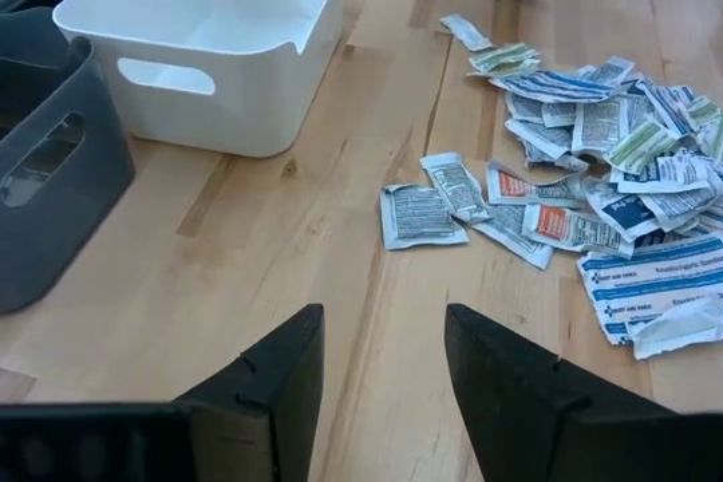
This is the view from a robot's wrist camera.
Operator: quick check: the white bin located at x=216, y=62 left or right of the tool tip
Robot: Left
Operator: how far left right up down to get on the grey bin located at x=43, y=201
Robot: Left 14.9 centimetres, up 0.7 centimetres
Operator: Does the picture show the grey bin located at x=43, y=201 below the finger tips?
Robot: No
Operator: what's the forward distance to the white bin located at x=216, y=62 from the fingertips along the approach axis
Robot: 14.1 centimetres
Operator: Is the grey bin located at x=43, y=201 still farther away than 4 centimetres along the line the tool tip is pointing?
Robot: Yes
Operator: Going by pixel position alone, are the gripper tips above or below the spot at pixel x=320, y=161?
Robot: Below
